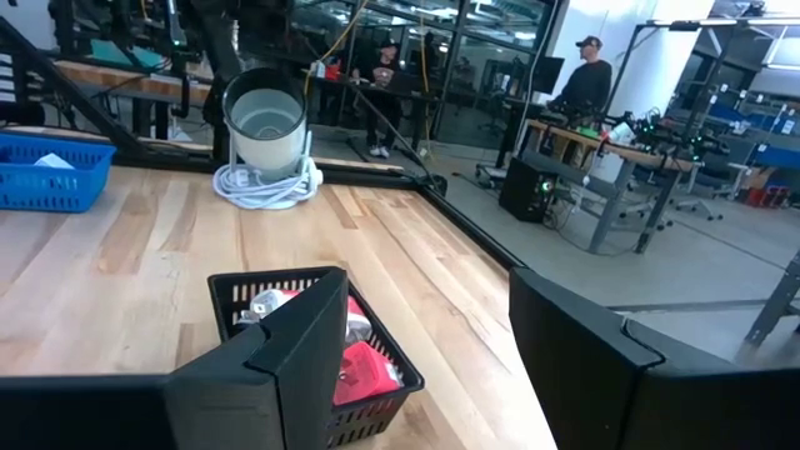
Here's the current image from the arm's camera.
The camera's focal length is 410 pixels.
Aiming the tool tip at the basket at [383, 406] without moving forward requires 0.021 m left and 0.142 m down.
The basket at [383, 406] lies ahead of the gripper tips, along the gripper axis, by 0.104 m.
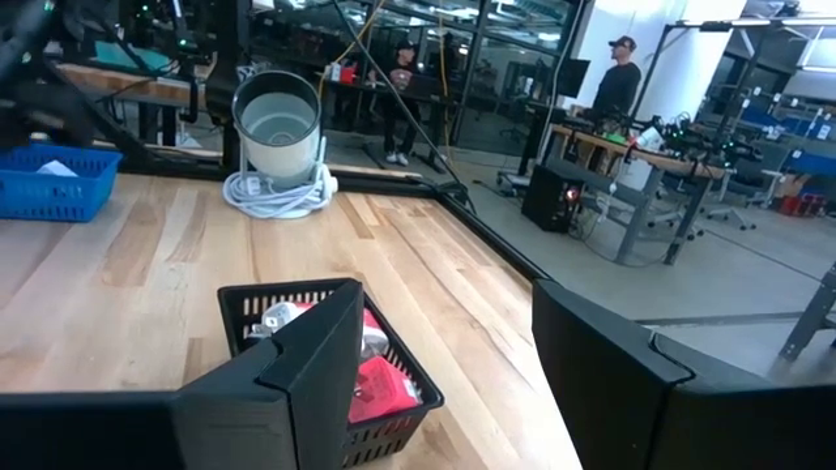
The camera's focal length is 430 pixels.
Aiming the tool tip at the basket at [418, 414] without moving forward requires 0.010 m left and 0.138 m down.
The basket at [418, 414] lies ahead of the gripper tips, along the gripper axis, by 0.108 m.
